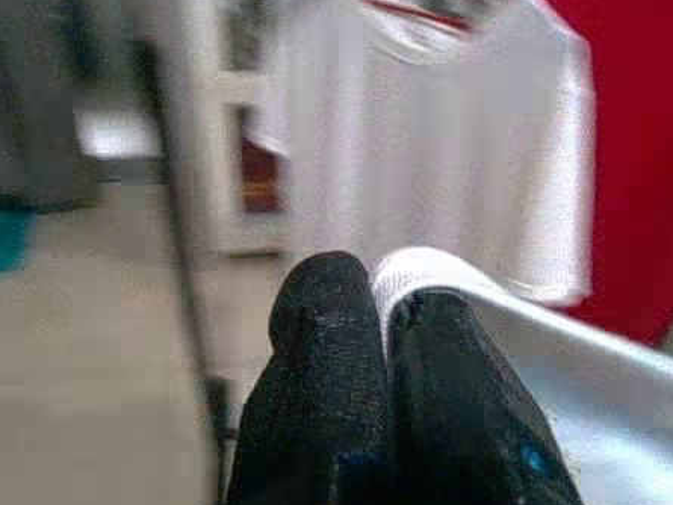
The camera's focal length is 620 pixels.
How far away does pixel (381, 50) sit from the point where this was shot?
around 24.0 inches
How much distance separates the camera from pixel (510, 62)?
around 20.6 inches
Where along the depth axis is pixel (434, 354), counting from the camera?
around 2.7 inches
